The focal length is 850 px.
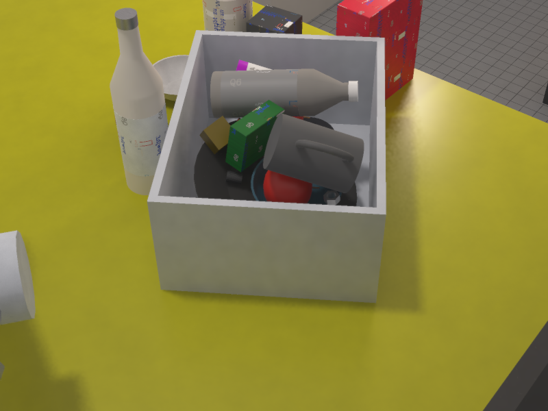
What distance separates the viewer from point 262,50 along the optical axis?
53.48 inches

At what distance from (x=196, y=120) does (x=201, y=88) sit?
6.0 centimetres

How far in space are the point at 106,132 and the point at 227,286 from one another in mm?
422

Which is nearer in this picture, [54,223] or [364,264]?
[364,264]

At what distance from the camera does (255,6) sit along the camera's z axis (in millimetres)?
1734

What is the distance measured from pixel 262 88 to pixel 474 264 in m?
0.40

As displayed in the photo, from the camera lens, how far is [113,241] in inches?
49.42

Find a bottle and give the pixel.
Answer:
[278,90]

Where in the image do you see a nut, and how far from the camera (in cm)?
(331, 197), 115.8 cm

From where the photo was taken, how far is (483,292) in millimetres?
1178

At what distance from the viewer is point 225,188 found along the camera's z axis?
1211 millimetres

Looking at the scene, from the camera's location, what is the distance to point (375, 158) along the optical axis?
3.795 ft

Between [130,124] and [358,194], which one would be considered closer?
[130,124]

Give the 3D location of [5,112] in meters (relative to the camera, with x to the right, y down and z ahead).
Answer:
(-0.471, -0.163, 1.484)

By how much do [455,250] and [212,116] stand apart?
1.594 ft

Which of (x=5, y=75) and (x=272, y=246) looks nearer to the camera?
(x=272, y=246)

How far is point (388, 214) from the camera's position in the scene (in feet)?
4.23

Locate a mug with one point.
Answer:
(314, 153)

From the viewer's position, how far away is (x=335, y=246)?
1096mm

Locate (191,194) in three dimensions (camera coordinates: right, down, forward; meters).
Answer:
(-0.129, -0.018, 1.324)

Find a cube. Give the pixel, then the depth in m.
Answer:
(216, 135), 1.196 m
